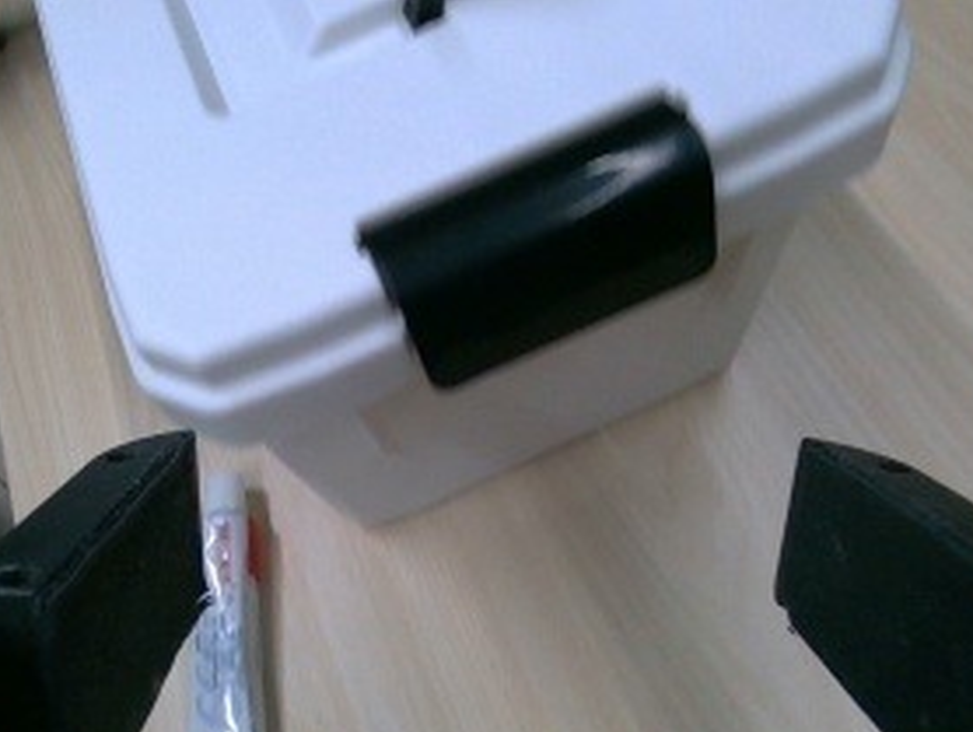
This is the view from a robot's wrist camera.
Going straight to the black latch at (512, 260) from the white lid, does the wrist move toward the image's right or left side?
1) right
2) left
1
If the arm was aimed at the black latch but stopped at the white lid, on which side of its target did it miss, left or right?
1) left
2) right
1
